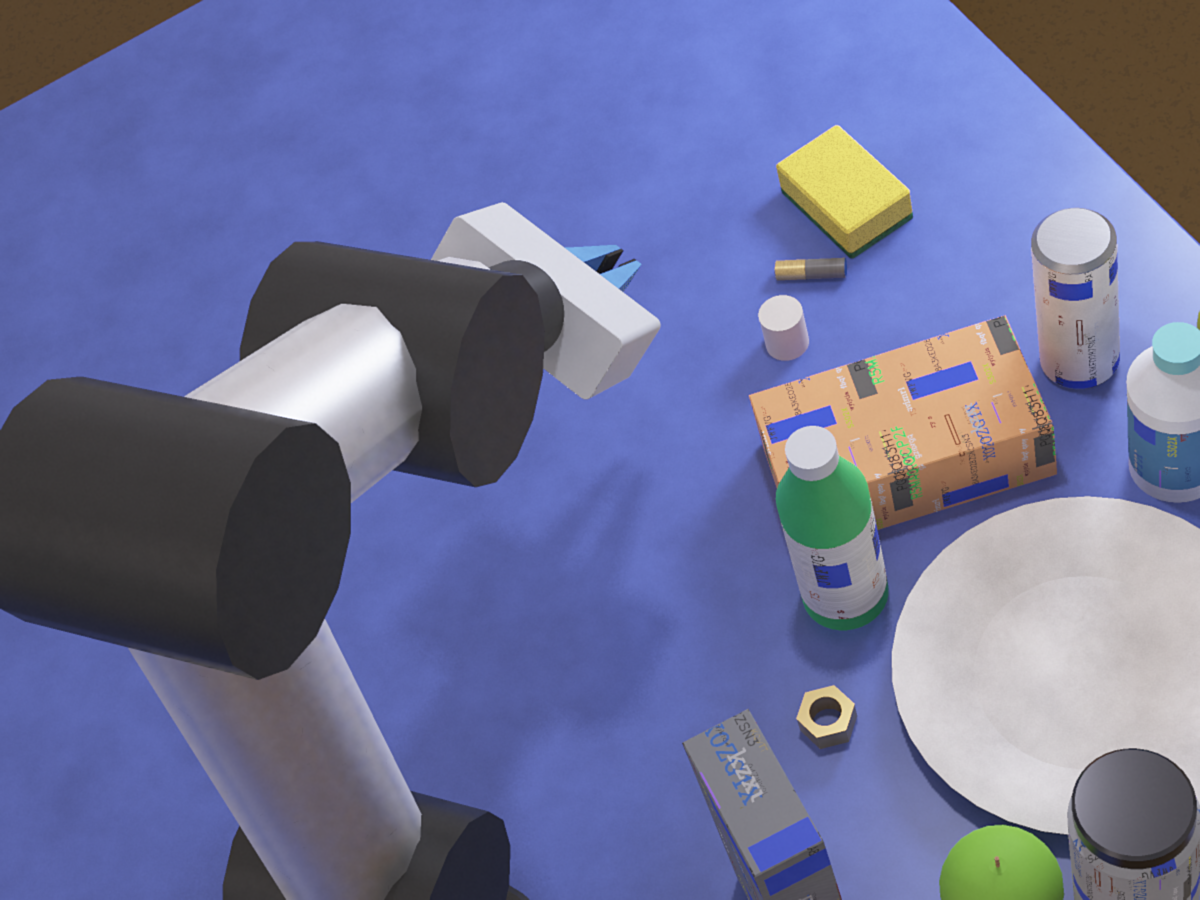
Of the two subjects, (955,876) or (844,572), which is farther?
(844,572)

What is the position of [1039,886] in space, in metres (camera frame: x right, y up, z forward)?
(0.246, -0.244, 1.212)

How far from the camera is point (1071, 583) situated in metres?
1.372

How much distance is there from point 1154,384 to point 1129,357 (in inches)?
5.81

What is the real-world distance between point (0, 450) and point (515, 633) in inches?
23.82

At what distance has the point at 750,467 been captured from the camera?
1477 millimetres

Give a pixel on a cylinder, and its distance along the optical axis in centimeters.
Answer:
(783, 327), 149.3 centimeters

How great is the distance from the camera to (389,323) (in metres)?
1.035

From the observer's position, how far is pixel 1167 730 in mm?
1304

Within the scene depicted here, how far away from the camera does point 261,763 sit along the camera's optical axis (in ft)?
3.219

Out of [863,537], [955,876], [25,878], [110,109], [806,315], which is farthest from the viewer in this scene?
[110,109]

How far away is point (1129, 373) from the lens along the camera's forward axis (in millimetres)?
1342

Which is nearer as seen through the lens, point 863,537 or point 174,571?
point 174,571

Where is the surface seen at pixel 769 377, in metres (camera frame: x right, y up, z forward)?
(0.118, 0.051, 1.515)

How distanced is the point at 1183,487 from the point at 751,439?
291mm

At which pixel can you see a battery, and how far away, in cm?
[810, 269], 154.4 cm

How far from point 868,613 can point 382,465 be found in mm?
475

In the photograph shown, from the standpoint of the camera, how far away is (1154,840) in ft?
3.652

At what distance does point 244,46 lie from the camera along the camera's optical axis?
1818 mm
